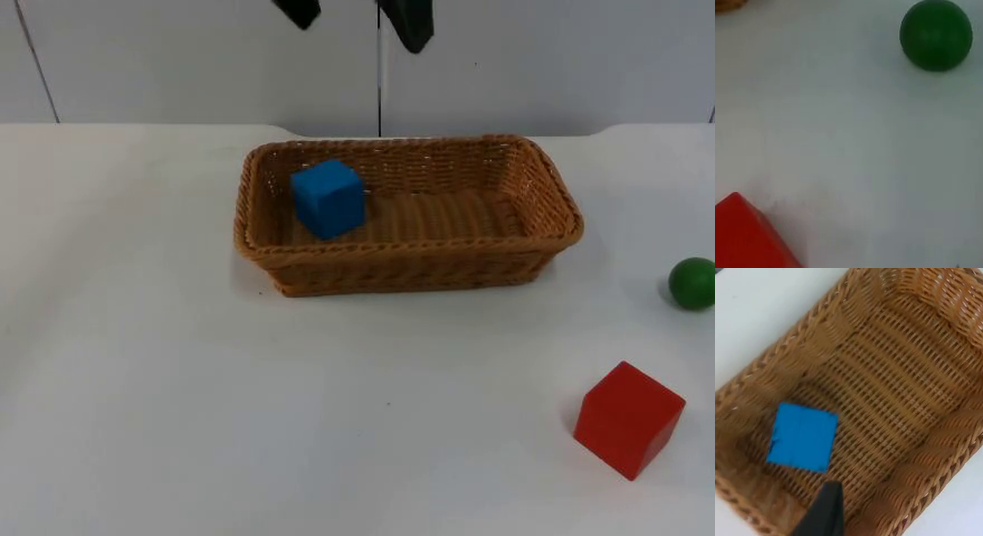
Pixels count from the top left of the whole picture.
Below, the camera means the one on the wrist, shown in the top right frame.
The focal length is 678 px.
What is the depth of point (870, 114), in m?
0.42
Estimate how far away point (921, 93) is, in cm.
42.1
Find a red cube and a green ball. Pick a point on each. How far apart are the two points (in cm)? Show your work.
Red cube: pixel (733, 261), depth ≈ 33.9 cm
Green ball: pixel (935, 33), depth ≈ 39.5 cm
Difference in the image plane ≈ 15.8 cm
Depth difference = 39.5 − 33.9 = 5.6 cm
Straight-line distance = √(difference in the image plane² + depth difference²) = √(15.8² + 5.6²) = 16.8 cm
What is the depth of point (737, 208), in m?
0.35
